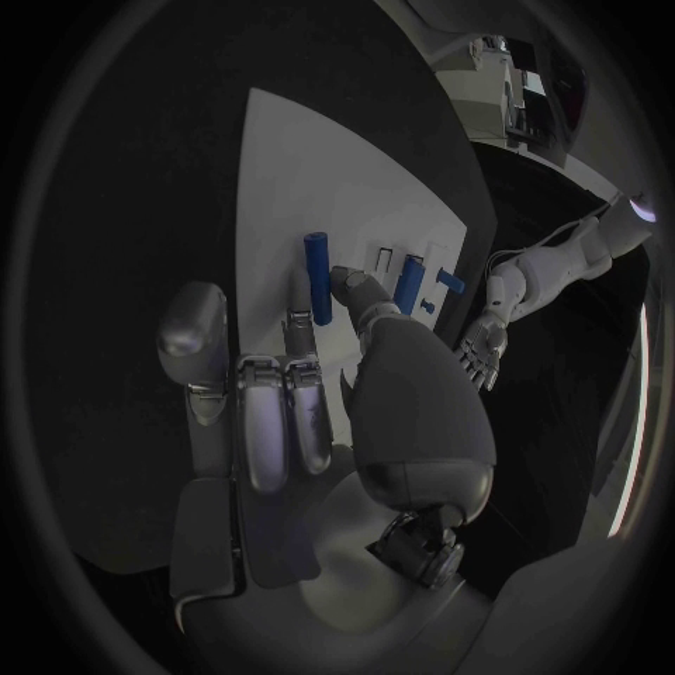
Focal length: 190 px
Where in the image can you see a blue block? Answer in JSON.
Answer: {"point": [408, 281]}
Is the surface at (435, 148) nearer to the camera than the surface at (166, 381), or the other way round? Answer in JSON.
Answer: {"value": "surface at (166, 381)"}
